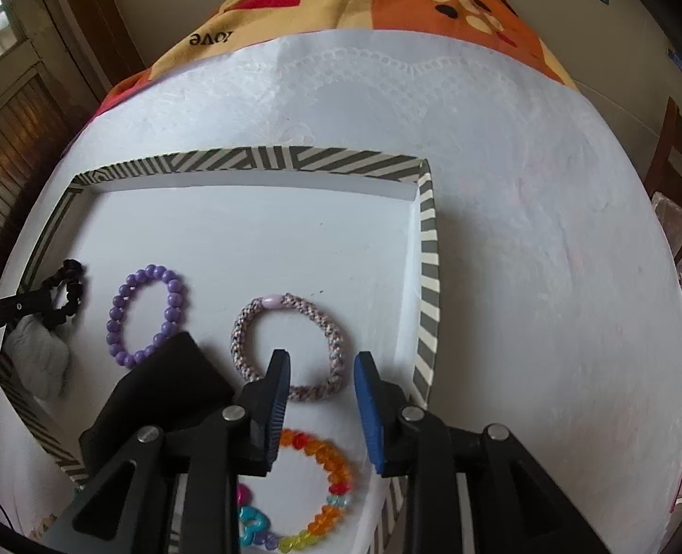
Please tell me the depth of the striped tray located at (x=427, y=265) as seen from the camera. 12.9 cm.
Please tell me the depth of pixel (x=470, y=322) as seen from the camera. 14.6 cm.
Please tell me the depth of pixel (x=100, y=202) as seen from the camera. 20.9 cm.
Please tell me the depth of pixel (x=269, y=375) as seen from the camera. 9.6 cm.
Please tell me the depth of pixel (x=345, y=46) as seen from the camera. 18.9 cm.
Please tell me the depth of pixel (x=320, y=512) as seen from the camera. 10.3 cm.
